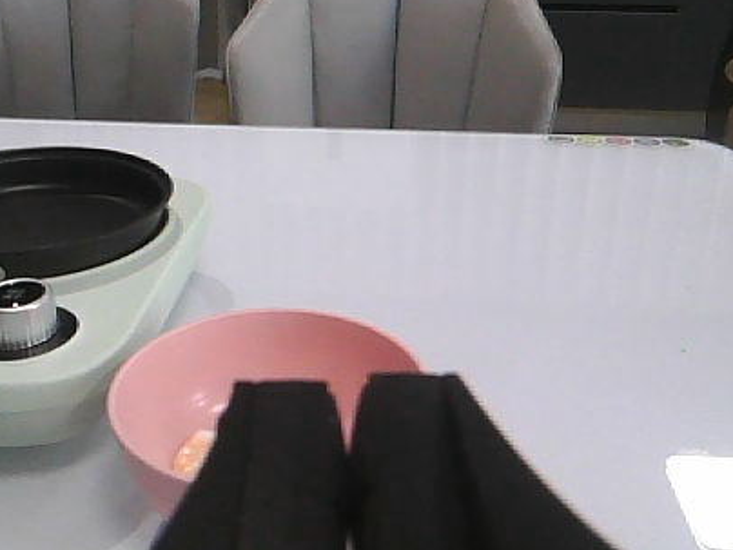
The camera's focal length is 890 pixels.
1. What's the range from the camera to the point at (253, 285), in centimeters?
roughly 58.4 cm
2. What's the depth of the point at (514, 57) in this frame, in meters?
roughly 1.236 m
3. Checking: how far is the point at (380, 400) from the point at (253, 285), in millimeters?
roughly 481 mm
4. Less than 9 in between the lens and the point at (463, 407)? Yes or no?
yes
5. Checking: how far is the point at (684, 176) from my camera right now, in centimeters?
roughly 80.8 cm
